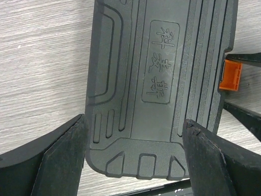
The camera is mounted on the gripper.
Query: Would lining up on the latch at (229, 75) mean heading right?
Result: Yes
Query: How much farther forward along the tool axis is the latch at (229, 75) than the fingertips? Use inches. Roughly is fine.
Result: About 3 inches along the axis.
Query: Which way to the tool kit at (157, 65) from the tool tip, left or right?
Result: That's right.
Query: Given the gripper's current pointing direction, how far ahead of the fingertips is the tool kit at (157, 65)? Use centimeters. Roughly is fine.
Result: That'd be 8 centimeters.
